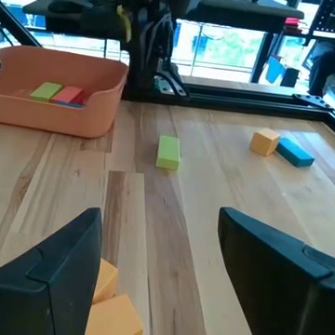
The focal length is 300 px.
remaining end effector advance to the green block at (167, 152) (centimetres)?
Estimated 29.3 cm.
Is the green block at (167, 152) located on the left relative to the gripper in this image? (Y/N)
N
